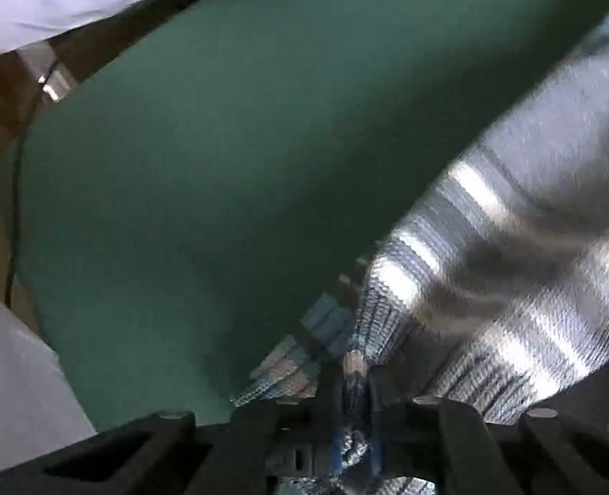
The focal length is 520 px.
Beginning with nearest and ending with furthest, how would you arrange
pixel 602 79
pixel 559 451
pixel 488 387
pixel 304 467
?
pixel 559 451, pixel 304 467, pixel 488 387, pixel 602 79

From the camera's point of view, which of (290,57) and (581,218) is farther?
(290,57)

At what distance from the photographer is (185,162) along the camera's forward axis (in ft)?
0.935

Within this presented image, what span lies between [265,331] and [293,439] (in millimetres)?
120

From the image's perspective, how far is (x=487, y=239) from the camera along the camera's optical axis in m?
0.185

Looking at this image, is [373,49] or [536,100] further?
[373,49]

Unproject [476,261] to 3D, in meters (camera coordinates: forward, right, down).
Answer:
(0.182, 0.062, 0.005)

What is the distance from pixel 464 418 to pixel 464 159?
5.43 inches

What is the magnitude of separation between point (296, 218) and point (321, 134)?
2.11 inches

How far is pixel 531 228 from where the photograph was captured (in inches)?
7.14

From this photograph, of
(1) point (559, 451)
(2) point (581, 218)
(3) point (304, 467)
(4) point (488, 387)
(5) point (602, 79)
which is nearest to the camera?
(1) point (559, 451)

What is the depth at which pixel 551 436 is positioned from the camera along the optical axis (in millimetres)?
73

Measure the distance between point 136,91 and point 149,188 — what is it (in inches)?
4.32

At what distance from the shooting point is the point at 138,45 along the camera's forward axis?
39.7 centimetres

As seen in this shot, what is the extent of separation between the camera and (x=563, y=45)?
0.247 metres

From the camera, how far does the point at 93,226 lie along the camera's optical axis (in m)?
0.280

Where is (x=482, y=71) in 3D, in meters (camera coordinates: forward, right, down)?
(0.254, 0.093, -0.093)

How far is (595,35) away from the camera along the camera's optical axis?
219 millimetres

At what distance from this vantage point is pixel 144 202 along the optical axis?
27.7 centimetres

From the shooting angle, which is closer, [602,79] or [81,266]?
[602,79]

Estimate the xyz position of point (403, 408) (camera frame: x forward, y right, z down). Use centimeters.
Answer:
(9.6, 1.9, 3.1)

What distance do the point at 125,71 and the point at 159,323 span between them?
23.8cm
